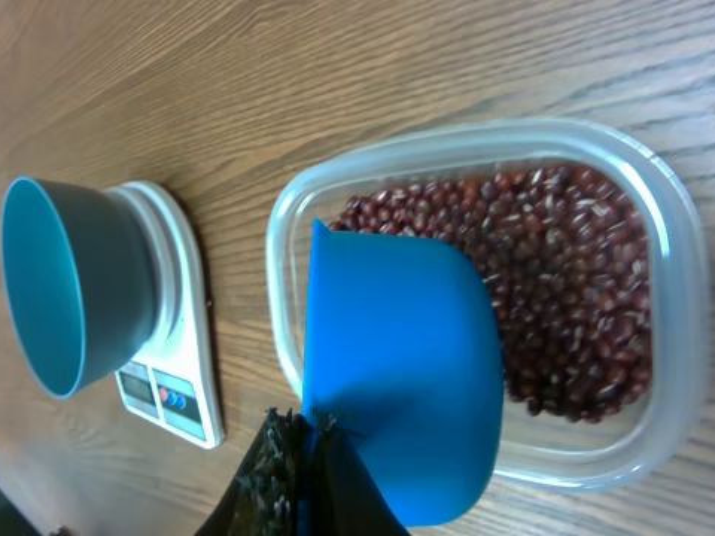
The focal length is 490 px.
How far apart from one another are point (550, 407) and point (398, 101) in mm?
163

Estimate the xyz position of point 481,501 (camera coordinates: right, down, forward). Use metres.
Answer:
(0.064, 0.121, 0.257)

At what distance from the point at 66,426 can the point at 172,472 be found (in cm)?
27.9

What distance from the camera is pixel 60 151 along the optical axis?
1.735 feet

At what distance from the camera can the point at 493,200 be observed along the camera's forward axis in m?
0.19

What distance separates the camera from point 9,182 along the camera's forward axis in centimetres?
65.5

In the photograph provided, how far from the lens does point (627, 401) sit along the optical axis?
0.17 metres

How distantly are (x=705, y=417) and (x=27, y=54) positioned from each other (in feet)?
2.36

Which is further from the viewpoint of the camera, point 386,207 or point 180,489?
point 180,489

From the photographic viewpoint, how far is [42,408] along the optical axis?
2.269ft

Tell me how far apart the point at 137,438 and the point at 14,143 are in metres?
0.44

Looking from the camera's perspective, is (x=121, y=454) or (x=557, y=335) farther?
(x=121, y=454)

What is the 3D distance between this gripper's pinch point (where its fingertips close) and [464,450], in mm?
37

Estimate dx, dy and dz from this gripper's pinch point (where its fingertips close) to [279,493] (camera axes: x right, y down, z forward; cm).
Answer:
(-0.2, -0.5, -3.2)

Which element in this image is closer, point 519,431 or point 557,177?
point 557,177

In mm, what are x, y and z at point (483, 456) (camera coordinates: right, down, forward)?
(29, 43, 114)

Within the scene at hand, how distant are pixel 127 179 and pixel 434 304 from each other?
1.338 ft

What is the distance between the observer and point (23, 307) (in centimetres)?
39.7

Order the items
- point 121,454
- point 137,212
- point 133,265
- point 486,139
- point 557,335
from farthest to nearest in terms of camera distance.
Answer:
point 121,454 → point 137,212 → point 133,265 → point 557,335 → point 486,139

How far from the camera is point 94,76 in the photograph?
0.45 metres

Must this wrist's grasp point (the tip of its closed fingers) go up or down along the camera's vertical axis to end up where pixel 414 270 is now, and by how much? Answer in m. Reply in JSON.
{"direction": "up", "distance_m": 0.034}

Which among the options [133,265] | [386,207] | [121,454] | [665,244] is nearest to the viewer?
[665,244]

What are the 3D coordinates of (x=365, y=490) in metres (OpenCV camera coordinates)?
(0.001, 0.030, 0.065)

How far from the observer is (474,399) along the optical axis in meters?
0.11

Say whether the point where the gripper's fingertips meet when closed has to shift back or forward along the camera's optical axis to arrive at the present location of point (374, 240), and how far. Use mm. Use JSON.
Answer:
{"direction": "forward", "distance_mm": 46}

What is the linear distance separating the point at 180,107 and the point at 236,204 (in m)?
0.10

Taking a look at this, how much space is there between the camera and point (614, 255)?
0.548 ft
